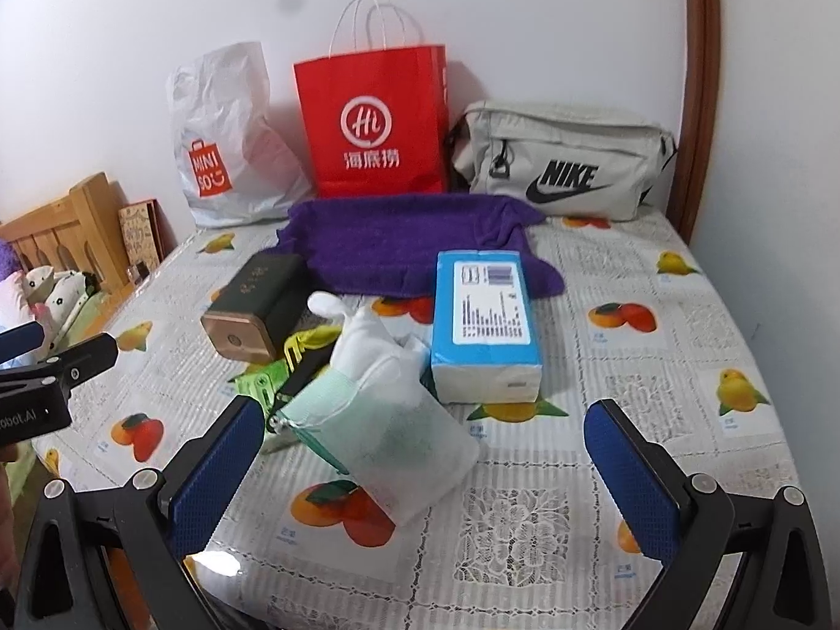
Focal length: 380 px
Which would take more wrapping paper to cover completely, the blue tissue pack at column 486, row 357 or the grey Nike bag at column 568, row 161?
The grey Nike bag

Which would you need a smaller bag to carry, the grey Nike bag at column 568, row 161 or the blue tissue pack at column 486, row 357?
The blue tissue pack

